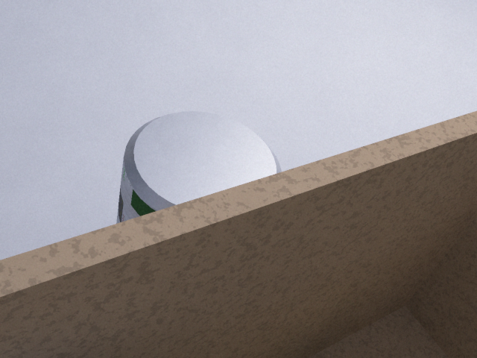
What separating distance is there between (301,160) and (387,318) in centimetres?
14.1

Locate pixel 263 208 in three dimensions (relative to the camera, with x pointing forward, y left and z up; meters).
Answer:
(0.166, -0.007, -0.009)

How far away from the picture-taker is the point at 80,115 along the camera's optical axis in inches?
16.72

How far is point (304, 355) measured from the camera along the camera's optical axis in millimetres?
315

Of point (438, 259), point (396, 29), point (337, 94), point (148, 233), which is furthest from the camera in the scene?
point (396, 29)

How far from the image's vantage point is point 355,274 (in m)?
0.259

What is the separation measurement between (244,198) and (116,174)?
0.242 m

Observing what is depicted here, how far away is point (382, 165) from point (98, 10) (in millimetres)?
409

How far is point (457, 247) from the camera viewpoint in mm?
317

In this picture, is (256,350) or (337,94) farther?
(337,94)

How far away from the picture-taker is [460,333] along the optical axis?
33.2cm

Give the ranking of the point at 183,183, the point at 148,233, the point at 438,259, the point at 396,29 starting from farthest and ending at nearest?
1. the point at 396,29
2. the point at 438,259
3. the point at 183,183
4. the point at 148,233

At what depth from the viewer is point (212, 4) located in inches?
22.82

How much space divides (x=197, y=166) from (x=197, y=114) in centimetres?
3.6

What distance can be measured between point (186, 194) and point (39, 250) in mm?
108

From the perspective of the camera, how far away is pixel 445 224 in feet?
0.925

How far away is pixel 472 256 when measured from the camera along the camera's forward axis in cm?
31.1

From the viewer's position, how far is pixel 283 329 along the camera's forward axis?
0.260 metres

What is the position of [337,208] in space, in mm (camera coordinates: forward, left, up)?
(196, -34, -10)

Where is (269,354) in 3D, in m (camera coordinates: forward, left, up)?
(0.277, -0.015, -0.085)

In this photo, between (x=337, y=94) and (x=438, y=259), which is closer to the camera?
(x=438, y=259)

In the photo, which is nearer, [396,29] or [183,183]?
[183,183]

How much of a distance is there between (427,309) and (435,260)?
0.042 meters
